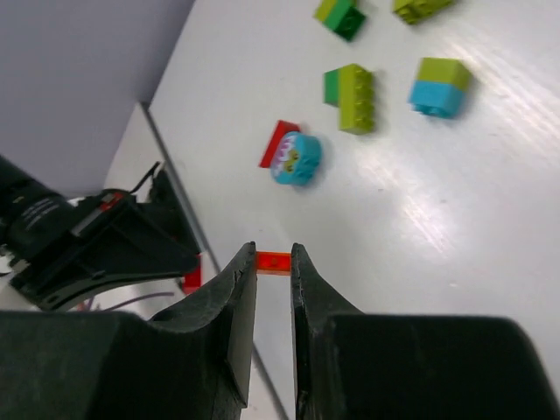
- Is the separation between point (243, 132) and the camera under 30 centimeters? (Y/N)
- N
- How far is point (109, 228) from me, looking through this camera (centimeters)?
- 28.2 centimeters
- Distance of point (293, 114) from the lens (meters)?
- 0.429 meters
